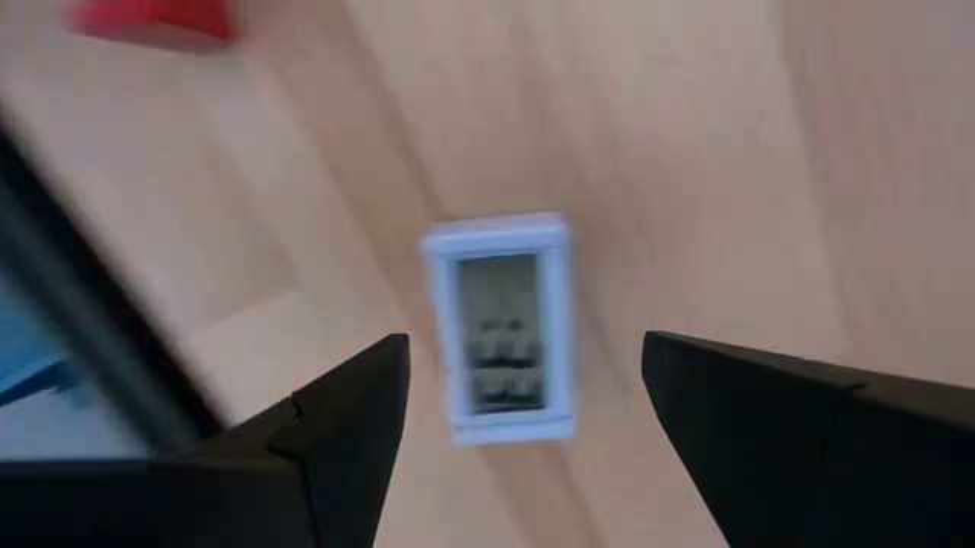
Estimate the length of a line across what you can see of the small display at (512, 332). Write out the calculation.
Physical span ≈ 2.0 cm
Edges: (466, 336), (540, 331)
Span in pixels = √((540 − 466)² + (336 − 331)²) = 74 px
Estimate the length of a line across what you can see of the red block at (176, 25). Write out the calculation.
Physical span ≈ 3.5 cm
Edges: (72, 25), (233, 25)
Span in pixels = 233 − 72 = 161 px
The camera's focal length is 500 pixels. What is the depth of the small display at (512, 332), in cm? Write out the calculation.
Distance from the camera = focal length × physical span / span in pixels = 500 × 2.0 / 74 = 13.5 cm
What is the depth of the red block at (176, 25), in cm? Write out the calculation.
Distance from the camera = focal length × physical span / span in pixels = 500 × 3.5 / 161 = 10.9 cm
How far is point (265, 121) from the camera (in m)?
0.127
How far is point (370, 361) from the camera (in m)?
0.088
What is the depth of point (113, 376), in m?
0.149
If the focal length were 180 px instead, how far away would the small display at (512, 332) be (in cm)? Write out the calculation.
Distance from the camera = focal length × physical span / span in pixels = 180 × 2.0 / 74 = 4.9 cm
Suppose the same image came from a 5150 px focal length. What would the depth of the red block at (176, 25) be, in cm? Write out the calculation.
Distance from the camera = focal length × physical span / span in pixels = 5150 × 3.5 / 161 = 112.0 cm
